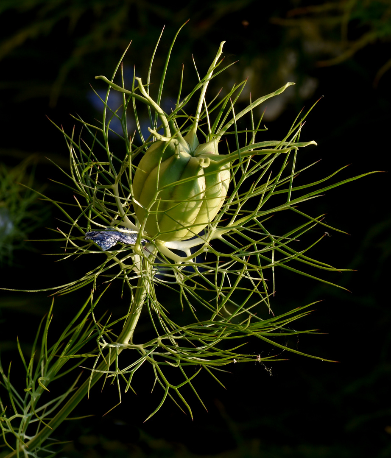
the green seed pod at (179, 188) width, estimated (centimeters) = 2.2
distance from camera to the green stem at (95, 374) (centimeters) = 14.1
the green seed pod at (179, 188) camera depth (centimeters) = 12.6
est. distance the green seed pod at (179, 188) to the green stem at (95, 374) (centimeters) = 4.8
